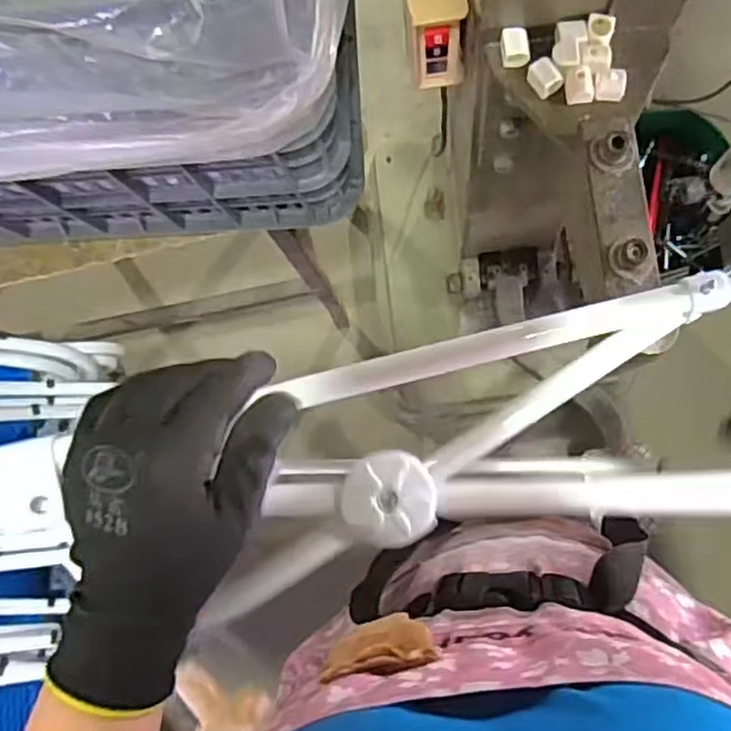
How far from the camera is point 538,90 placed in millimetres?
532

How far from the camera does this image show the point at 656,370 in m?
1.373

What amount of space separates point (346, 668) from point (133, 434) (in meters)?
0.139

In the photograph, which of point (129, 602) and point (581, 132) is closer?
point (129, 602)

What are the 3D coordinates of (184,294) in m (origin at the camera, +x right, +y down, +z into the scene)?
(-0.361, -0.150, 1.542)

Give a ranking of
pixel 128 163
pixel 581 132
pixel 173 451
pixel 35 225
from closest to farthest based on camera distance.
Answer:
pixel 173 451, pixel 581 132, pixel 128 163, pixel 35 225

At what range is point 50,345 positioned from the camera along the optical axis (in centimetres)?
98.5

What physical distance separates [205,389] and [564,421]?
3.591ft

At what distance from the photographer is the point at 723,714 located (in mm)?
202

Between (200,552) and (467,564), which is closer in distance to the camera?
(200,552)

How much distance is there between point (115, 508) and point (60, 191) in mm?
458

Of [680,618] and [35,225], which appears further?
[35,225]

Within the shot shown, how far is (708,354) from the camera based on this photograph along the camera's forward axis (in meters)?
1.363

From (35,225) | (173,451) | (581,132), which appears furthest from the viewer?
(35,225)

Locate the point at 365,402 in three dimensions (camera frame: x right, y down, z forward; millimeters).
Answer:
(6, 70, 1368)

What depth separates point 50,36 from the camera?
41.2cm

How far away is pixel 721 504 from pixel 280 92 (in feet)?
1.291

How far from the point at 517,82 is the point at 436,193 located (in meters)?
0.838

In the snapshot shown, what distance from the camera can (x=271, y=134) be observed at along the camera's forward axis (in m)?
0.548

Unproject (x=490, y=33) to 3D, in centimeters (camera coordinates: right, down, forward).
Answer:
(9.8, -25.9, 53.5)

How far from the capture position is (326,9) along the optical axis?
500mm

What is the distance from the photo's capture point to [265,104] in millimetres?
499

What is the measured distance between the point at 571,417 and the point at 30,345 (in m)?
0.903
